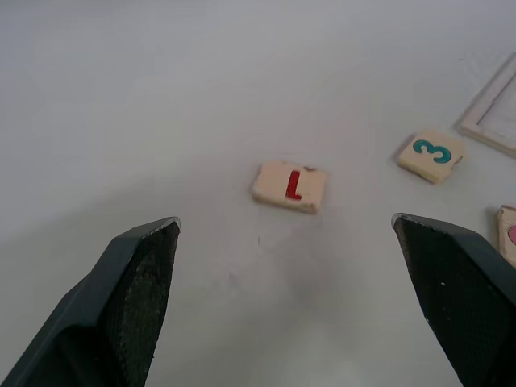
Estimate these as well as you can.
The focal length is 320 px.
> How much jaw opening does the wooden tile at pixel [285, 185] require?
3.5 cm
